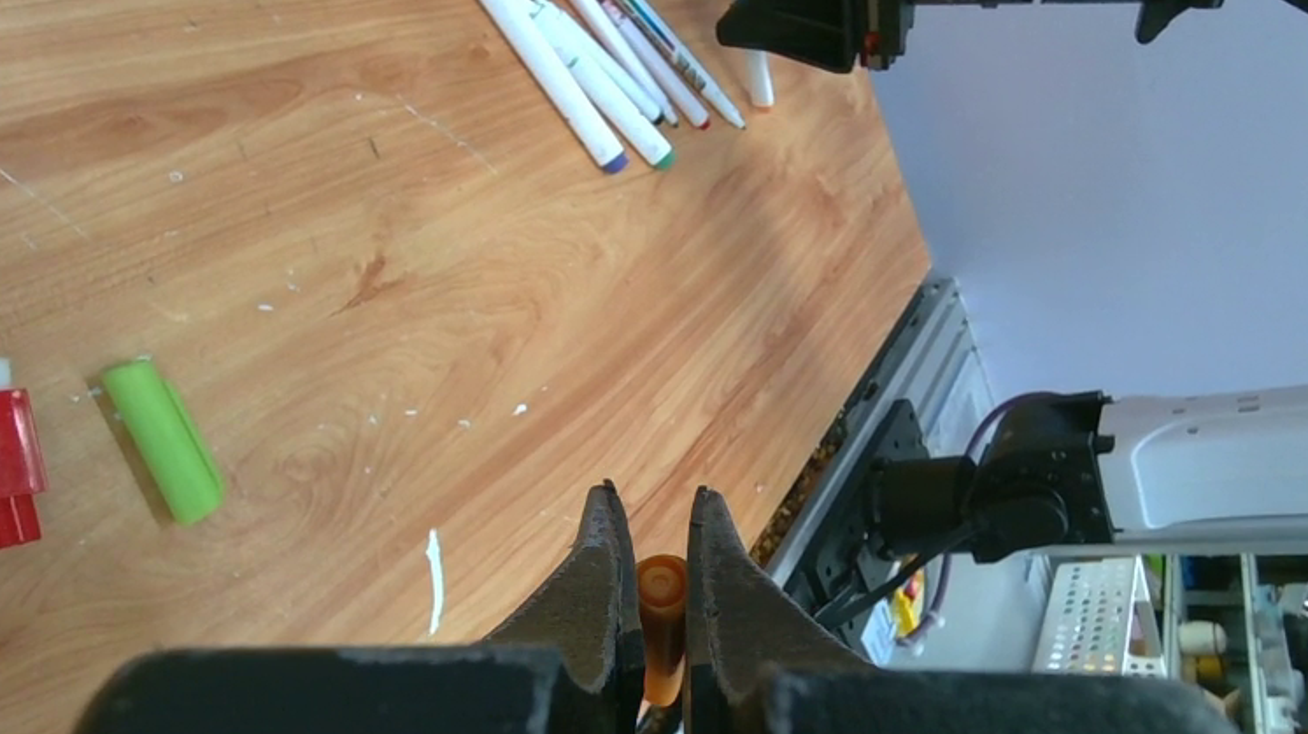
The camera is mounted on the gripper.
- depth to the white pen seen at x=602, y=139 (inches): 13.0
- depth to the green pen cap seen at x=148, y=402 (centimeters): 18.4
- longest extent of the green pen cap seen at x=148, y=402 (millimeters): 41
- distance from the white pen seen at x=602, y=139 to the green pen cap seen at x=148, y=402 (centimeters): 21.2
